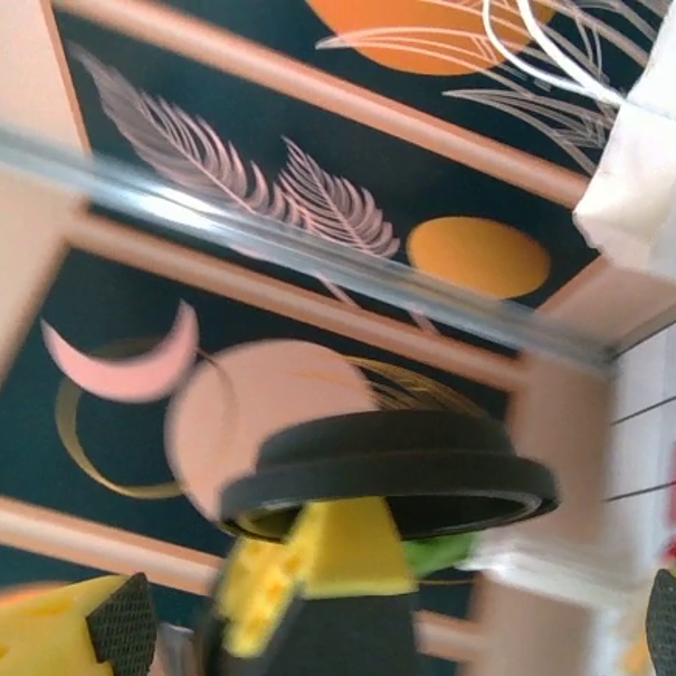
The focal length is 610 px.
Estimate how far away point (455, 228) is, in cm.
72.7
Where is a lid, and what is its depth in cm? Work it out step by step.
Pixel: (386, 473)
Opposite edges: (240, 476), (550, 472)
Span in pixels = √((550 - 240)² + (476 - 472)²) = 310 px
Physical span ≈ 7.2 cm
Depth = focal length × physical span / span in pixels = 610 × 7.2 / 310 = 14.2 cm
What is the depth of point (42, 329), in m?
0.71
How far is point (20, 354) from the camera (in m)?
0.70
